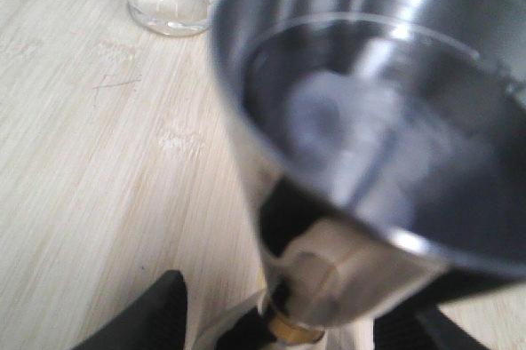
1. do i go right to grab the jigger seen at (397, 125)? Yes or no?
yes
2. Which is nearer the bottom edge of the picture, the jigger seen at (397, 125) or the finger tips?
the finger tips
